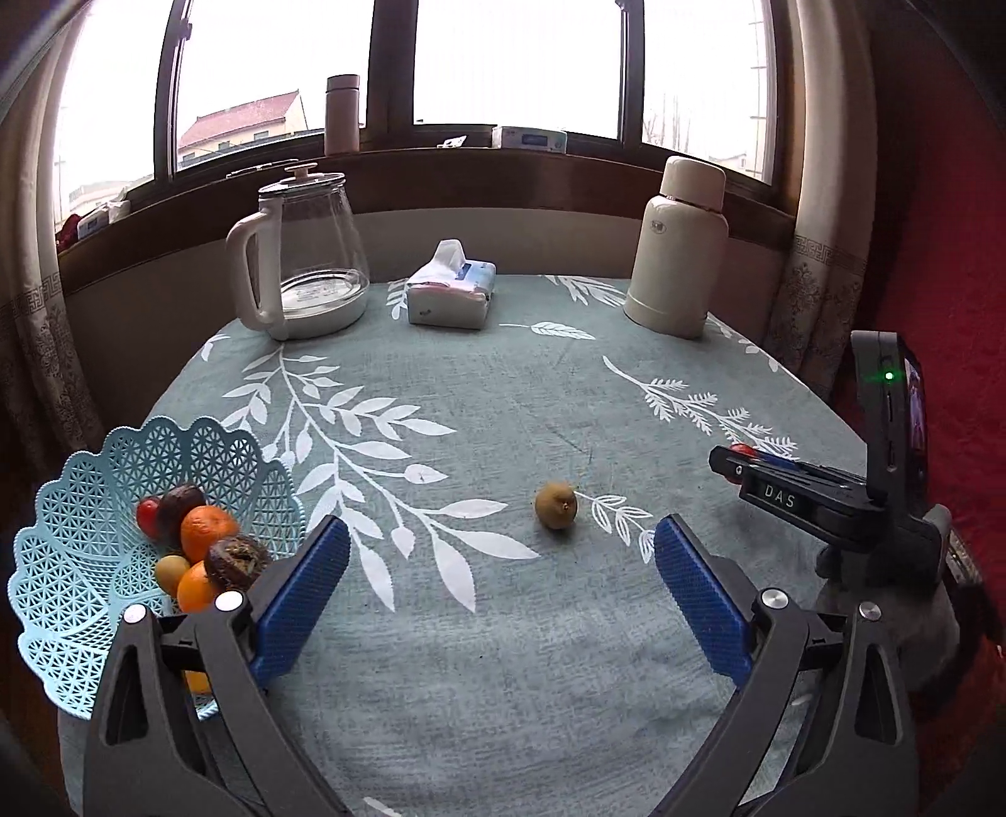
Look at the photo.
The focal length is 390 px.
**In the image, to move the small yellow-brown fruit at (556,505) to the cream thermos at (679,251), is the direction down or up?**
Up.

**Hey, how would you shift the tissue pack at (449,292) so it ends up where the cream thermos at (679,251) is? Use the camera's left/right, up/down and forward/back. (in millimetres) A rough figure will do.**
Right by 286 mm, up by 69 mm, forward by 3 mm.

**To get the cream thermos at (679,251) over to the small yellow-brown fruit at (556,505), would it have to move closer to the camera or farther from the camera?**
Closer.

**For grasp planning: is the width of the small yellow-brown fruit at (556,505) more than 40 mm?**
No.

